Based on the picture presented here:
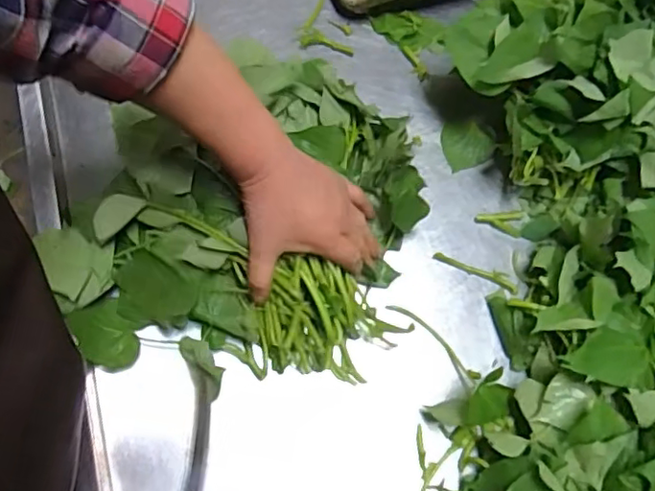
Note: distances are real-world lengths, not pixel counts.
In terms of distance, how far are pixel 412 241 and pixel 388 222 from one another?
48mm

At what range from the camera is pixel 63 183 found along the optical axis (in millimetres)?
524

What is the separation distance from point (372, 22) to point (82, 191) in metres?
0.344

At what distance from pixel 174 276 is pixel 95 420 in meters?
0.135

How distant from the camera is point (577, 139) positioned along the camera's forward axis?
53.0cm

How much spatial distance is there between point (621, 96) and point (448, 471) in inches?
13.06

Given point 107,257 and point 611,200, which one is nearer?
point 107,257

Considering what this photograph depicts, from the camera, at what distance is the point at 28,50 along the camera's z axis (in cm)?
29.6

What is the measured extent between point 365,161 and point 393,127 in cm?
4.3

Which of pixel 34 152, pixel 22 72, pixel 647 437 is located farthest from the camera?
pixel 34 152

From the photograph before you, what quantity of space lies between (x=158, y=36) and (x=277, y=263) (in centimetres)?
19.5

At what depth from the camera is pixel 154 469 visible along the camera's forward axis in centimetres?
73.6

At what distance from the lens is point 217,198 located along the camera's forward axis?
480 millimetres

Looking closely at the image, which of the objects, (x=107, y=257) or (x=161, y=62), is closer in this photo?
(x=161, y=62)

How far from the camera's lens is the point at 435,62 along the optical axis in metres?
0.624

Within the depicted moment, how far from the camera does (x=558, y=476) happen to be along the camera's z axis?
444 millimetres

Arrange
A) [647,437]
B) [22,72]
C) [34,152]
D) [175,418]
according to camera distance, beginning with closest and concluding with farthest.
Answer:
[22,72]
[647,437]
[34,152]
[175,418]

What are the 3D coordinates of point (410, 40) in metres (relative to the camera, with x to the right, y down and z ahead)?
(0.085, -0.212, 0.624)

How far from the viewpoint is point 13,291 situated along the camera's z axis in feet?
0.947

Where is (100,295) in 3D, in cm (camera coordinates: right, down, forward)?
(-19.3, 4.3, 48.3)

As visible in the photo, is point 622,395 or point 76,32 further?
point 622,395

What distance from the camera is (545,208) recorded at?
57.6 cm

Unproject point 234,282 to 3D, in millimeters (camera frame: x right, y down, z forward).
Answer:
(-80, 31, 495)
